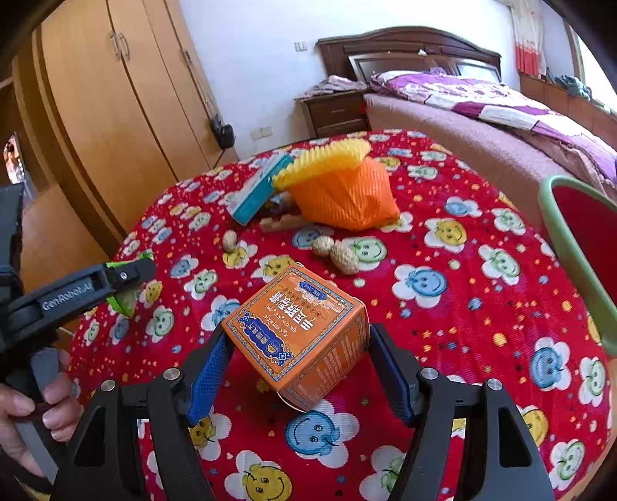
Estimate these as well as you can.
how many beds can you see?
just one
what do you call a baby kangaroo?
a joey
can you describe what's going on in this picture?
a hand-held gripper with black jaws is reaching over a table covered in a red cloth with smiley flowers, with an orange box between its jaws. a few peanuts, an orange packet and some other small things sit further back on the table. behind it there's a bed with a wooden headboard, a nightstand and a tall wooden wardrobe.
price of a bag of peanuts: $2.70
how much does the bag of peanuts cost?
the bag of peanuts costs $2.70.
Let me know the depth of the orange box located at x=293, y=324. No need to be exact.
0.09 meters
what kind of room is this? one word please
bedroom
